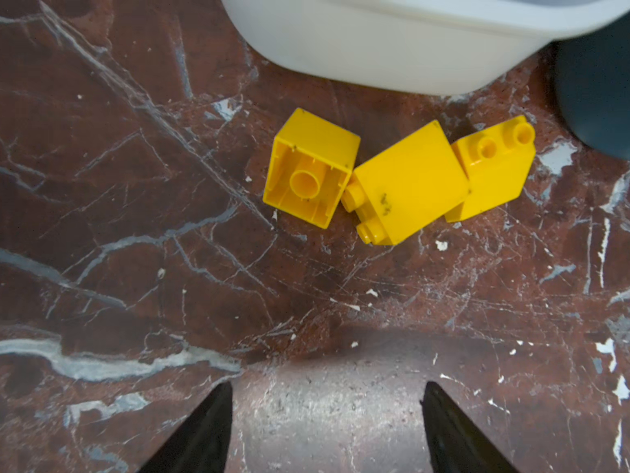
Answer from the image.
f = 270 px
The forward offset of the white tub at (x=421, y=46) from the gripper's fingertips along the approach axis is 0.045 m.
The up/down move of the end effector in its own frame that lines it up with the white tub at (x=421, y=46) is 0.101 m up.
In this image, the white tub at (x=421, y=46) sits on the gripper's right.
